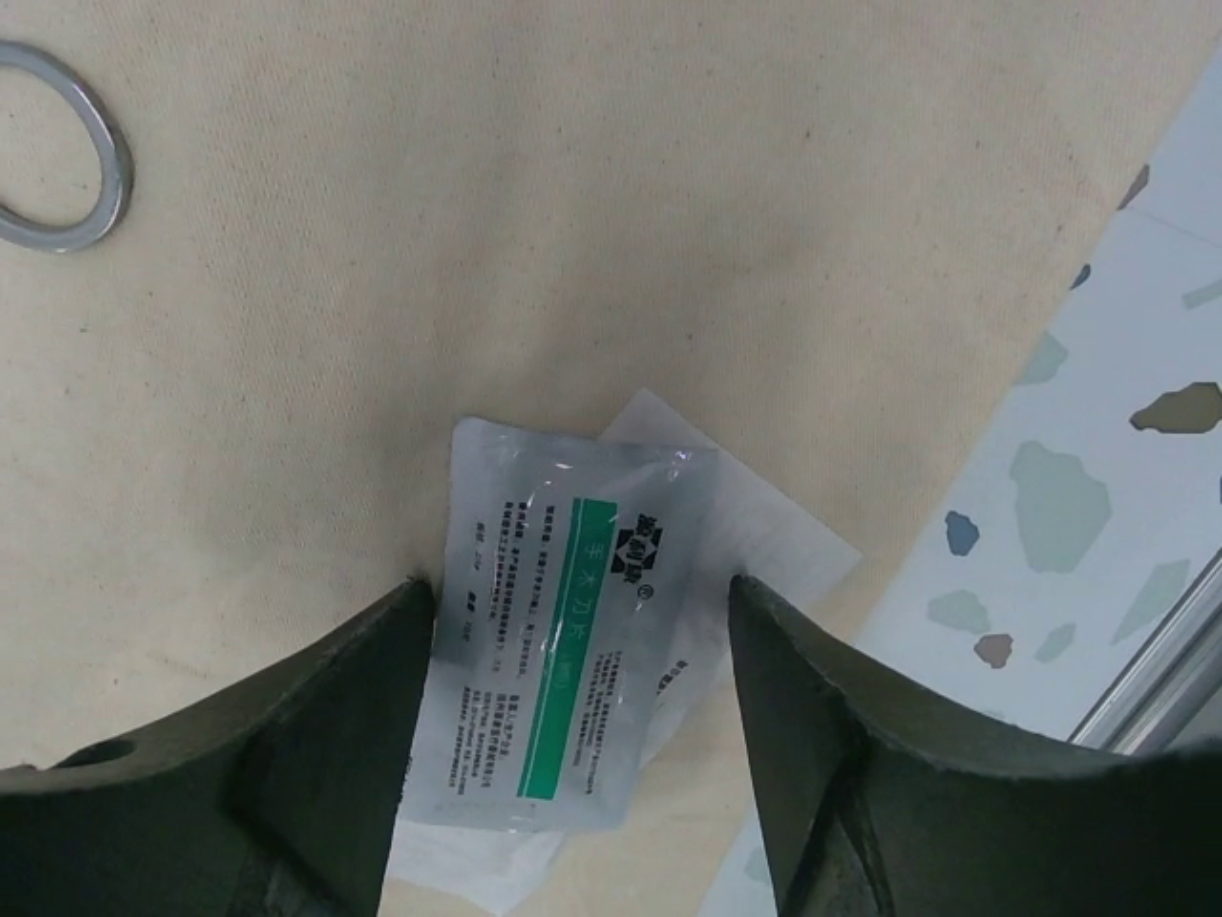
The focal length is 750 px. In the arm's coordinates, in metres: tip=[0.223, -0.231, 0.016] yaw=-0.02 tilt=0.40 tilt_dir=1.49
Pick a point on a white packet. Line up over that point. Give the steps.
White packet: pixel (575, 533)
Spot straight below the gripper: (582, 587)
Error right in the image: about -0.001 m
Error up in the image: about 0.016 m
Image right, in the arm's axes = (cos(yaw), sin(yaw)) = (cos(-0.02), sin(-0.02)) = (1.000, -0.020)
Image up, in the arm's axes = (-sin(yaw), cos(yaw)) = (0.020, 1.000)
Move = error right * image right + error up * image up = -0.001 * (1.000, -0.020) + 0.016 * (0.020, 1.000) = (-0.001, 0.016) m
New position = tip + move = (0.223, -0.231) + (-0.001, 0.016) = (0.222, -0.215) m
Distance to move = sqrt((-0.001)^2 + 0.016^2) = 0.016 m
Lined up before moving (within 0.02 m)? 0.016 < 0.02, so yes
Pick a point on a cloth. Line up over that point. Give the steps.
Cloth: pixel (808, 220)
Spot straight below the gripper: (582, 587)
Error right in the image: about 0.038 m
Error up in the image: about 0.070 m
Image right, in the arm's axes = (cos(yaw), sin(yaw)) = (cos(-0.02), sin(-0.02)) = (1.000, -0.020)
Image up, in the arm's axes = (-sin(yaw), cos(yaw)) = (0.020, 1.000)
Move = error right * image right + error up * image up = 0.038 * (1.000, -0.020) + 0.070 * (0.020, 1.000) = (0.039, 0.069) m
New position = tip + move = (0.223, -0.231) + (0.039, 0.069) = (0.262, -0.162) m
Distance to move = sqrt(0.039^2 + 0.069^2) = 0.079 m
Lined up before moving (within 0.02 m)? 0.079 >= 0.02, so no
